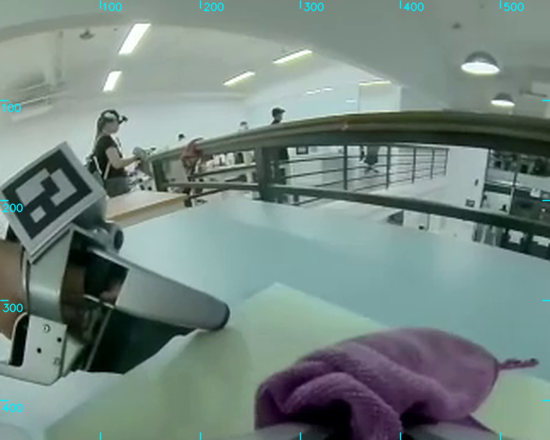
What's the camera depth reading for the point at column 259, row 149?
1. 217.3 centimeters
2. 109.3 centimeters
2.
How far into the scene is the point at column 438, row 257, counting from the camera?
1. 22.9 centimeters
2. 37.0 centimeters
2.
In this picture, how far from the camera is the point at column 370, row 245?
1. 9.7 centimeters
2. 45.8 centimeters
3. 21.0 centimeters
2.
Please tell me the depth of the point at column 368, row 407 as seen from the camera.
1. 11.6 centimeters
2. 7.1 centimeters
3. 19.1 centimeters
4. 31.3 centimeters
2.
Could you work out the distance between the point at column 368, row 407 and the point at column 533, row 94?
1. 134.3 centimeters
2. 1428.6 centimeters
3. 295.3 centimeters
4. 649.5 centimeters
4.
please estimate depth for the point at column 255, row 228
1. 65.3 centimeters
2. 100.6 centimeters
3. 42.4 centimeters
1.
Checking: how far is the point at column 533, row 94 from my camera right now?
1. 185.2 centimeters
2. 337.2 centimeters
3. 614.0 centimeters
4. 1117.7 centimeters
2.
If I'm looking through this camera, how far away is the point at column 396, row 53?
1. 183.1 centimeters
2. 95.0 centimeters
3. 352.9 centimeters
3.
